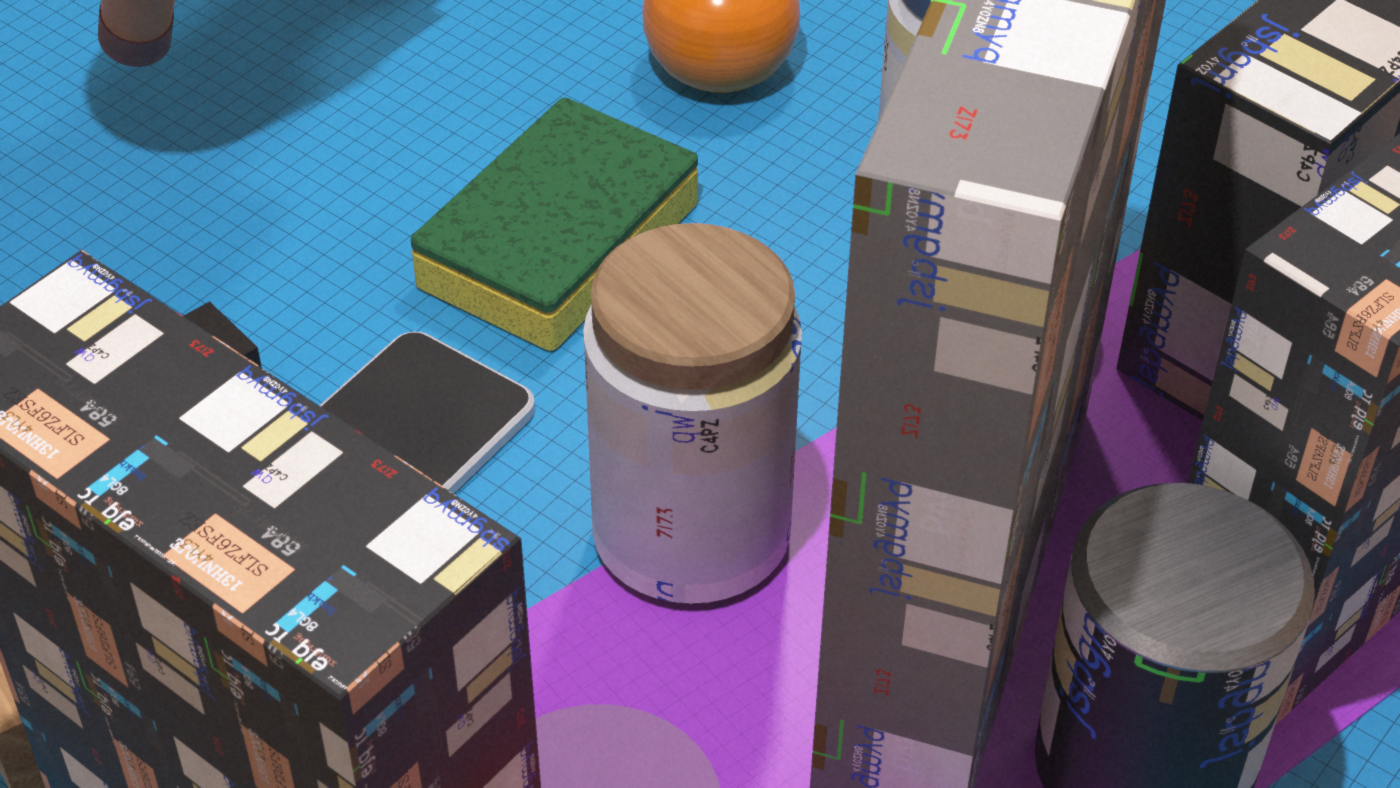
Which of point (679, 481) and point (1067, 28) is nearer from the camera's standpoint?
point (1067, 28)

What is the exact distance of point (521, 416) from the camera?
0.881m

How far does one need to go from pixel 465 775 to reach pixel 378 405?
315 mm

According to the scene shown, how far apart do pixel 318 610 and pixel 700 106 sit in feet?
1.723

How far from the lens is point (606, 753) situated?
2.546 ft

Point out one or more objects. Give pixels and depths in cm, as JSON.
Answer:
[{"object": "jar", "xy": [692, 411], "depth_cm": 74.4}, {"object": "can", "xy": [1172, 642], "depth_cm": 67.8}]

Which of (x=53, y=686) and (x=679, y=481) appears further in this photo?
(x=679, y=481)

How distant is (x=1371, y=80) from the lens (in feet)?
2.587

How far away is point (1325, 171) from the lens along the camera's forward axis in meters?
0.777

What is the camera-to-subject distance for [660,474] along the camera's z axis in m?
0.770

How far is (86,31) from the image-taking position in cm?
105.4

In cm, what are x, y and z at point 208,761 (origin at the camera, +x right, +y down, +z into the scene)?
(-13.0, 9.7, 60.4)

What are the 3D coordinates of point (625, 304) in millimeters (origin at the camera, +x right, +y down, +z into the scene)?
(-25, -29, 749)

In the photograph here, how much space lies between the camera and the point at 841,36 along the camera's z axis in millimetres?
1055

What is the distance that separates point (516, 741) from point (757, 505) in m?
0.207

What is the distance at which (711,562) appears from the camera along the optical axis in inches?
31.59

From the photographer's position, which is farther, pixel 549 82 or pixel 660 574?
pixel 549 82

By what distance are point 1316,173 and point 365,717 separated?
16.07 inches
